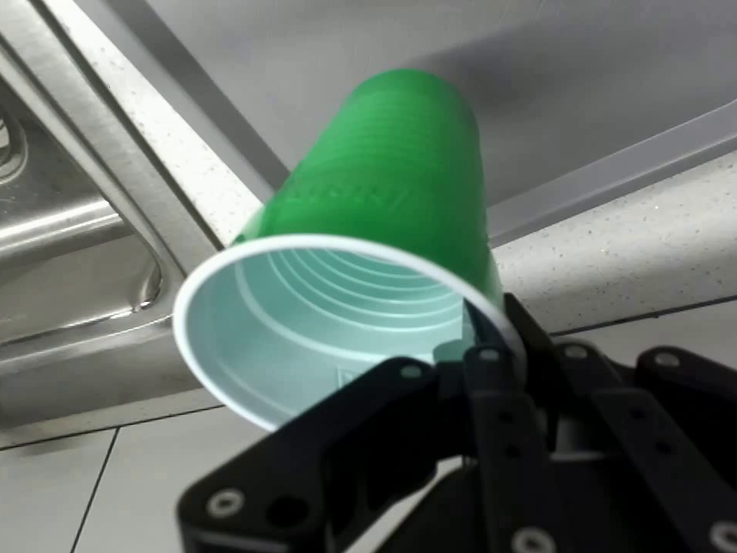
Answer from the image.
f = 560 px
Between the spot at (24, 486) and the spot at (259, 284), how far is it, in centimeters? 48.9 cm or so.
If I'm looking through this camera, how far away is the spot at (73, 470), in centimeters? It's roughly 52.7 cm from the lens.
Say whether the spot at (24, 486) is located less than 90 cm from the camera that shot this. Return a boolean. True
